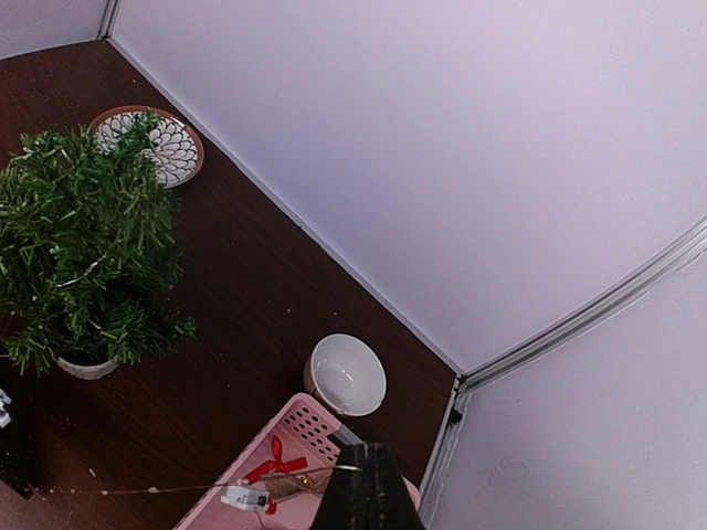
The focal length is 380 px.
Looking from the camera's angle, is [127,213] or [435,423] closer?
[127,213]

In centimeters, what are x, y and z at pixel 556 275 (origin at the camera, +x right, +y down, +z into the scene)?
(33.1, 2.2, 57.0)

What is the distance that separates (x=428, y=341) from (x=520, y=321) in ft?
0.63

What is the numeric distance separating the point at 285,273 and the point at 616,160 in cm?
54.7

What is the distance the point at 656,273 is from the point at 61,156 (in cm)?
71.9

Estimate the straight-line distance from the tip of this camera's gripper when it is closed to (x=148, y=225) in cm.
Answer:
19.5

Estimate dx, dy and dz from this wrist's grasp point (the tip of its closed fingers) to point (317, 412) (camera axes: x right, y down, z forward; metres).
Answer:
(-0.048, 0.113, 0.302)

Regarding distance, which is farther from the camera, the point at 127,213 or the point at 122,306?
the point at 122,306

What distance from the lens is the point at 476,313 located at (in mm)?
666

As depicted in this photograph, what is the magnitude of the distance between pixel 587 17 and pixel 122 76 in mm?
850

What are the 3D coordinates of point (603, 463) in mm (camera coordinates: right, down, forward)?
(295, 243, 341)

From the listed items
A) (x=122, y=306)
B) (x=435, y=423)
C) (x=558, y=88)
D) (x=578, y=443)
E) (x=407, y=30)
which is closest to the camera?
(x=122, y=306)

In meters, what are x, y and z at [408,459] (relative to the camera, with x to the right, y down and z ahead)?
(0.076, 0.305, 0.521)

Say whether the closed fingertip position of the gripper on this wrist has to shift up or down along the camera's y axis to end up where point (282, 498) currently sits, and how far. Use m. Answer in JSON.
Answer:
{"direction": "down", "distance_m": 0.223}

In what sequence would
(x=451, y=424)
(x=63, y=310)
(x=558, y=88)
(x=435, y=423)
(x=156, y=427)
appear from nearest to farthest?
(x=63, y=310) < (x=156, y=427) < (x=558, y=88) < (x=435, y=423) < (x=451, y=424)

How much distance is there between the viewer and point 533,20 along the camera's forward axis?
0.40 m

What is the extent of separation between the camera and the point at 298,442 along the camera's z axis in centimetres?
43.4

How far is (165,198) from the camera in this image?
210mm

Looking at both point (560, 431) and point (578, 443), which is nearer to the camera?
point (578, 443)

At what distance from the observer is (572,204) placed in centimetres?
50.7

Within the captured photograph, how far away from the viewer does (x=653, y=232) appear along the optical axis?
466mm

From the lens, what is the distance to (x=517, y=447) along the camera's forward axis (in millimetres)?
491

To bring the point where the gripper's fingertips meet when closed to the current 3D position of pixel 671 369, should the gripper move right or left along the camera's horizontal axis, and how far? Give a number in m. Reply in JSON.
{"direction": "right", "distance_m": 0.396}

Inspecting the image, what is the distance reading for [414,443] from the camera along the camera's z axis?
547 mm

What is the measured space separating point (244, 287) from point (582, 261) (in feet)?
1.76

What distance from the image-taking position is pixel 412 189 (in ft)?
1.98

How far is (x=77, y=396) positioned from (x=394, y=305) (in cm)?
56.8
